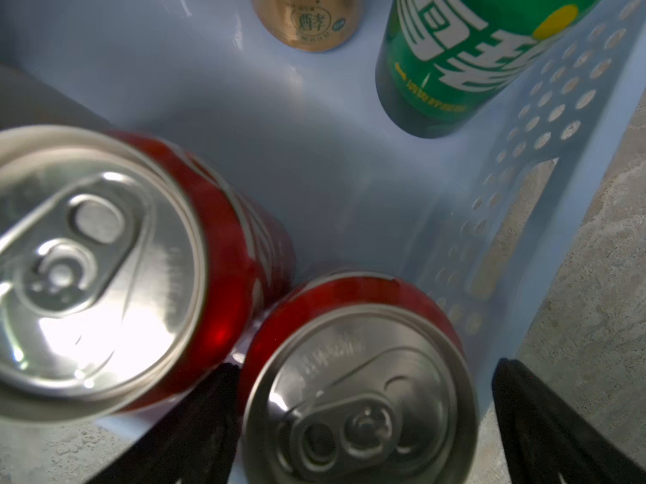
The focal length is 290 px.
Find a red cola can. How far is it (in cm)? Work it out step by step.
Location: (356, 401)
Edges: (238, 393), (474, 393)
Size in the image = 474 − 238 = 236 px
Real size ≈ 6.5 cm
Distance from the camera = focal length × real size / size in the image = 290 × 6.5 / 236 = 8.0 cm
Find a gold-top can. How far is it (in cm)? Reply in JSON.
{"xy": [313, 26], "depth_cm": 15.7}
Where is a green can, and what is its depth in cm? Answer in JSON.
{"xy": [459, 47], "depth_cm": 10.7}
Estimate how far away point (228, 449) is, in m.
0.08
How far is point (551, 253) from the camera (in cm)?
11.6
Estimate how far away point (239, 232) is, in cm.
8.5
